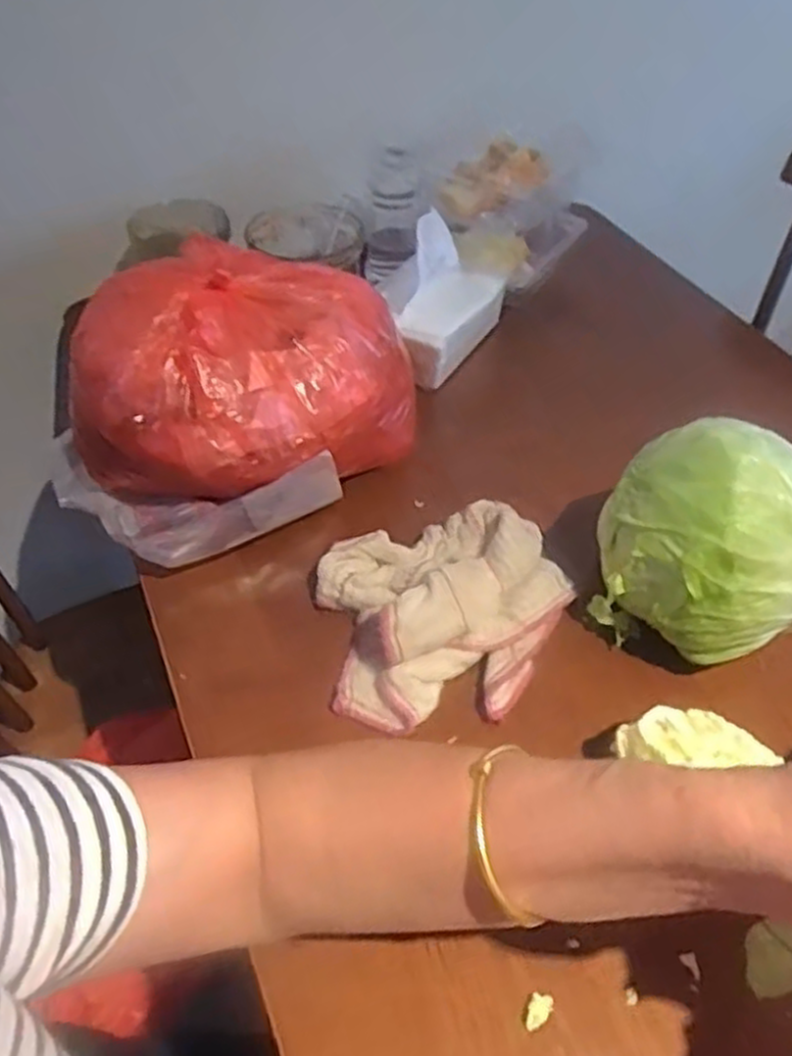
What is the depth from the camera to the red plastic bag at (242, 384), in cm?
54.7
